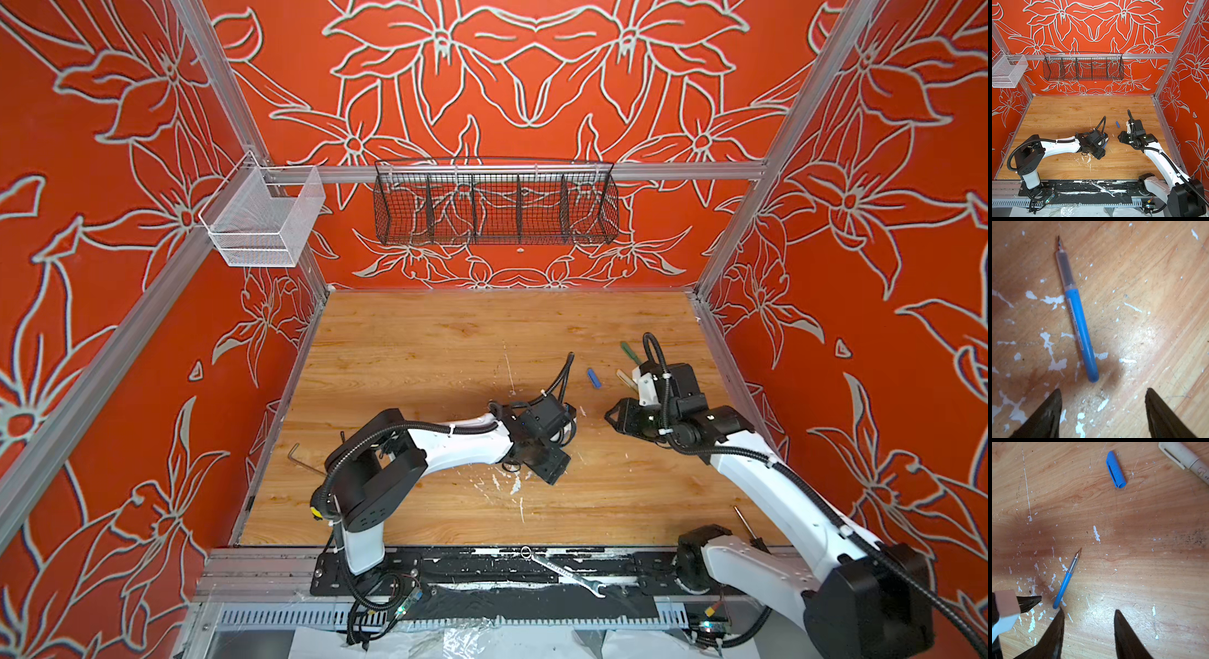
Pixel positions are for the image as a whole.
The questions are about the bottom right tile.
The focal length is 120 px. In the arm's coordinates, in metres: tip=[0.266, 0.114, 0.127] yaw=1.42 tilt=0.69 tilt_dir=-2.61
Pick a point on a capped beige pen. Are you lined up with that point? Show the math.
Capped beige pen: pixel (1207, 477)
Where the gripper would land if lowered straight down: (1120, 583)
Gap right in the picture ≈ 0.107 m
Gap up in the picture ≈ 0.129 m
Picture right, in the arm's axes = (cos(yaw), sin(yaw)) = (cos(1.42), sin(1.42)) = (0.150, 0.989)
Picture up, in the arm's axes = (-sin(yaw), cos(yaw)) = (-0.989, 0.150)
Move = gap right · picture right + gap up · picture up = 0.107 · (0.150, 0.989) + 0.129 · (-0.989, 0.150) = (-0.112, 0.125) m
New position = tip + move = (0.266, 0.114) + (-0.112, 0.125) = (0.154, 0.239) m
Distance to move = √((-0.112)² + 0.125²) = 0.168 m
Lined up (within 0.02 m)? 0.168 ≥ 0.02, so no
